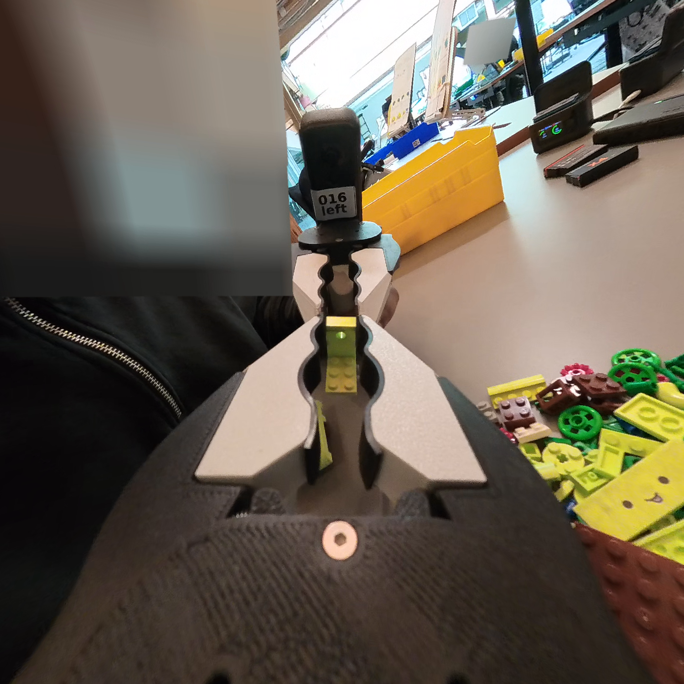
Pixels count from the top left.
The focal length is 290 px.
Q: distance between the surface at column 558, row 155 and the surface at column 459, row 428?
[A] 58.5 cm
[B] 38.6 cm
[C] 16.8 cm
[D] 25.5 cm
A

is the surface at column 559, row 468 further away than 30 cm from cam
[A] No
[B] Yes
A

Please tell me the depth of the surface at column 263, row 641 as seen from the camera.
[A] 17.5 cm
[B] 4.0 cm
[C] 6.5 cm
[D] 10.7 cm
B

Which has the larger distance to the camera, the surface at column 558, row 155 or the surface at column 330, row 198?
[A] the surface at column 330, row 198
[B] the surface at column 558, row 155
B

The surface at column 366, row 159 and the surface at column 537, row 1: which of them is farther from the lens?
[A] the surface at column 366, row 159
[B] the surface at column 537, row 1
B

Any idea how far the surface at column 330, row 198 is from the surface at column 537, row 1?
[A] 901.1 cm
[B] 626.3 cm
B

